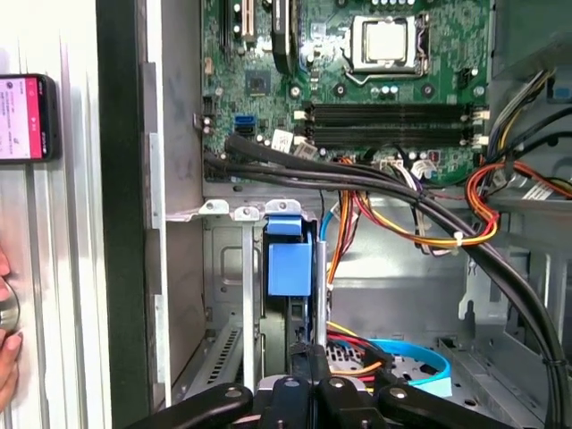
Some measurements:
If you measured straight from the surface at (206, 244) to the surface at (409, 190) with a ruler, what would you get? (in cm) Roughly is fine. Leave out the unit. 19
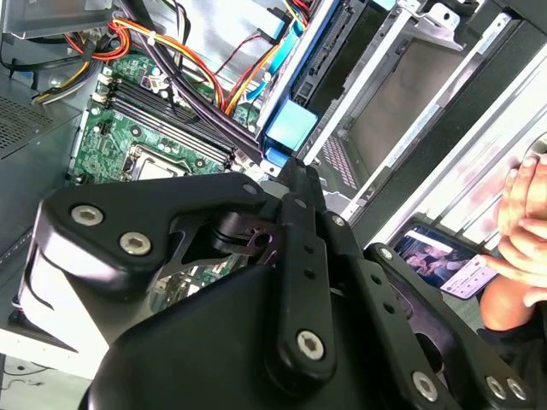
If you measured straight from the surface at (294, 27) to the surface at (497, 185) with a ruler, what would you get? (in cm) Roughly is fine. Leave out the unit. 32
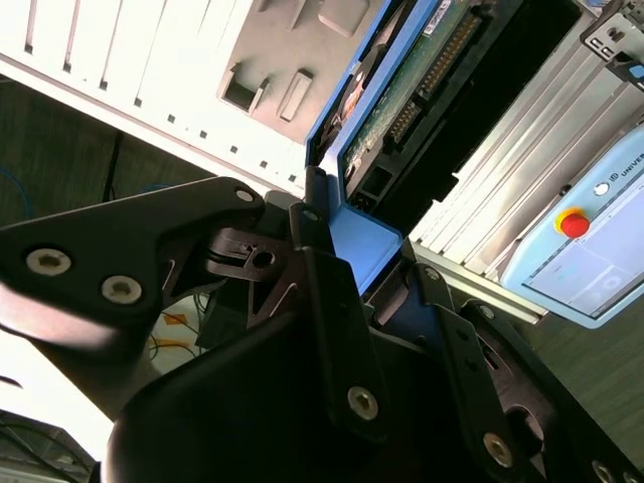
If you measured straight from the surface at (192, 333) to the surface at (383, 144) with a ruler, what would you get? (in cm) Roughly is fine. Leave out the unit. 155
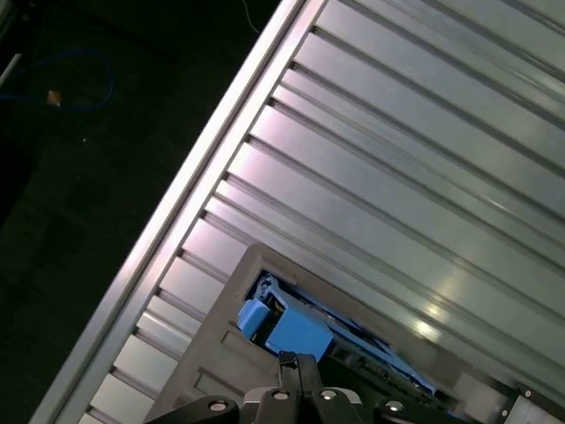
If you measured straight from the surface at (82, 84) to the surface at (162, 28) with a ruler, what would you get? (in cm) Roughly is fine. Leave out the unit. 30
